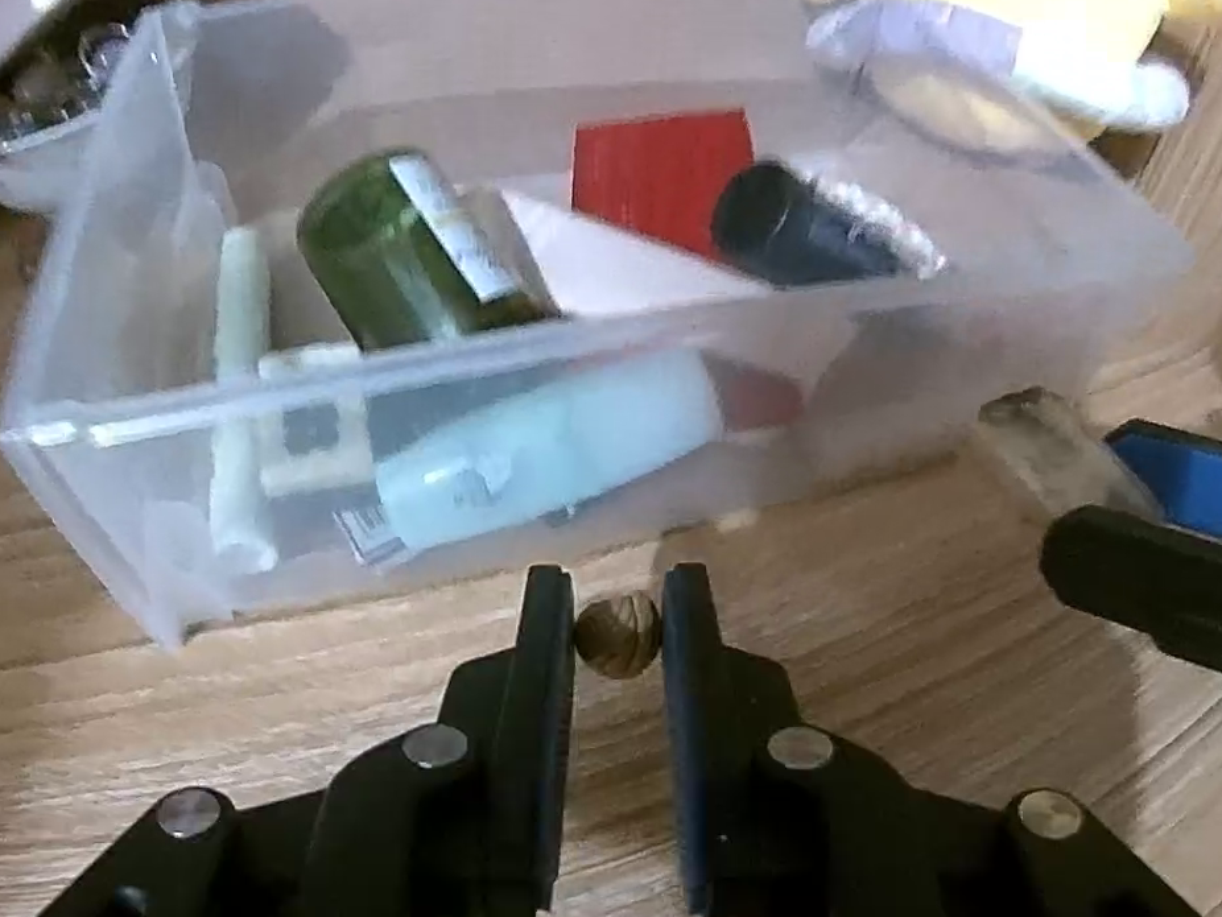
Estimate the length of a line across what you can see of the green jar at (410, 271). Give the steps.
Actual span ≈ 3.7 cm
Endpoints: (346, 323), (474, 221)
Span in the image = √((474 - 346)² + (323 - 221)²) = 164 px
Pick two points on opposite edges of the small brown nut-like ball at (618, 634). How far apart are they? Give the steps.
Actual span ≈ 1.4 cm
Endpoints: (618, 593), (618, 680)
Span in the image = 680 - 593 = 87 px
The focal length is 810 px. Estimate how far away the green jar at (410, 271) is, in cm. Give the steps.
Depth = focal length × actual span / span in the image = 810 × 3.7 / 164 = 18.3 cm
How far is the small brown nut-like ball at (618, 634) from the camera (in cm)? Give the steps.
Depth = focal length × actual span / span in the image = 810 × 1.4 / 87 = 13.0 cm
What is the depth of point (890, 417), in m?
0.183
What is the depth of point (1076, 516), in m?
0.118
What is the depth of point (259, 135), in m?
0.236
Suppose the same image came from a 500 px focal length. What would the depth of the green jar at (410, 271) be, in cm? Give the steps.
Depth = focal length × actual span / span in the image = 500 × 3.7 / 164 = 11.3 cm
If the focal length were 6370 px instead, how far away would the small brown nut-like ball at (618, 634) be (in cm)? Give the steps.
Depth = focal length × actual span / span in the image = 6370 × 1.4 / 87 = 102.5 cm
